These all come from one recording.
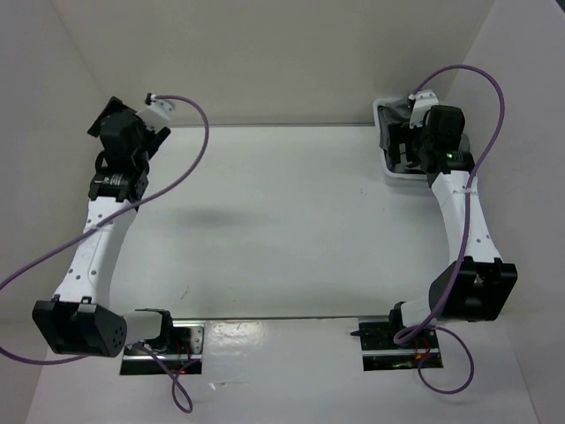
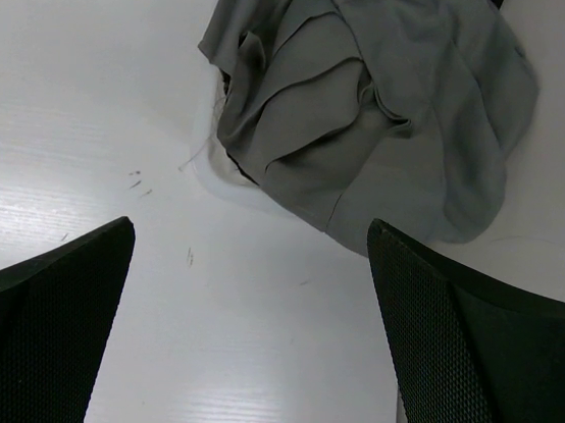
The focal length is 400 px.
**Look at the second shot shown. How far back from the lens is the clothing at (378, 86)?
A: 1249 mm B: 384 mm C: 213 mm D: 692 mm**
B

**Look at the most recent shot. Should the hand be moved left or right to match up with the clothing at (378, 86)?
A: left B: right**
B

